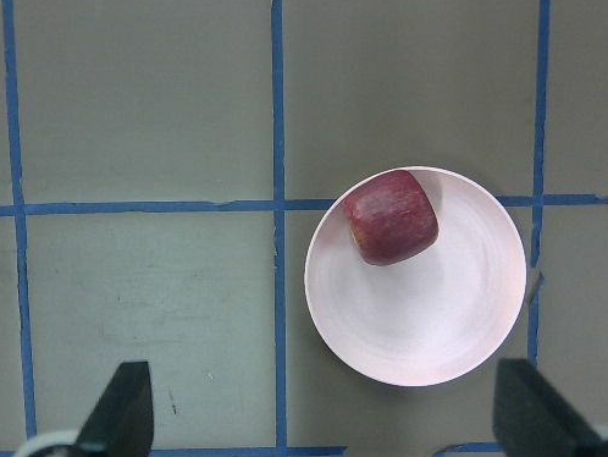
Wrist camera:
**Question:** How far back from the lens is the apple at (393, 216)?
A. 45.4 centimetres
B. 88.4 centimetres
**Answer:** A

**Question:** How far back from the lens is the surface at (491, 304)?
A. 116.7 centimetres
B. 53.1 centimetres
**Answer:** B

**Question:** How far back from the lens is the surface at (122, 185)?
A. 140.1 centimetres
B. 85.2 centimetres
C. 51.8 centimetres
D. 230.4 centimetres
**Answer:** C

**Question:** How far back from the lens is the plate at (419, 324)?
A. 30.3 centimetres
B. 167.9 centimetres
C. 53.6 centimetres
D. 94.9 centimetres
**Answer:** C

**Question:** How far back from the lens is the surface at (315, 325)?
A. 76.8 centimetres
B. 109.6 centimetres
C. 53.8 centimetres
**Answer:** C

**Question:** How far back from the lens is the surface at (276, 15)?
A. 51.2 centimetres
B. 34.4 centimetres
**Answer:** A

